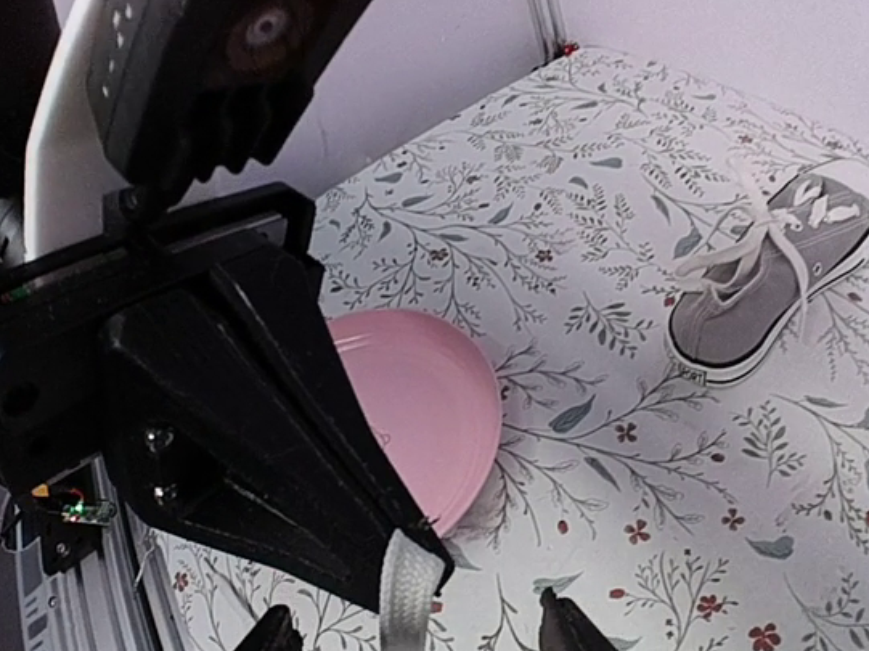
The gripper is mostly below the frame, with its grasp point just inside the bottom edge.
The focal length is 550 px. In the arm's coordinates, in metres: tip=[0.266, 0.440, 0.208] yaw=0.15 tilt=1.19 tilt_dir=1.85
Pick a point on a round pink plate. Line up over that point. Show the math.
Round pink plate: pixel (439, 402)
Where the gripper would land: (420, 627)
Offset right in the image ≈ -0.042 m, ignoring height (the point only appears right of the landing spot because of the viewpoint)
Offset up in the image ≈ 0.187 m
Image right, in the arm's axes = (cos(yaw), sin(yaw)) = (cos(0.15), sin(0.15)) = (0.989, 0.149)
Image up, in the arm's axes = (-sin(yaw), cos(yaw)) = (-0.149, 0.989)
Move = offset right × image right + offset up × image up = -0.042 × (0.989, 0.149) + 0.187 × (-0.149, 0.989) = (-0.069, 0.179) m
New position = tip + move = (0.266, 0.440) + (-0.069, 0.179) = (0.197, 0.619) m
Length of the move = √((-0.069)² + 0.179²) = 0.192 m
Lined up before moving (within 0.02 m)? 0.192 ≥ 0.02, so no
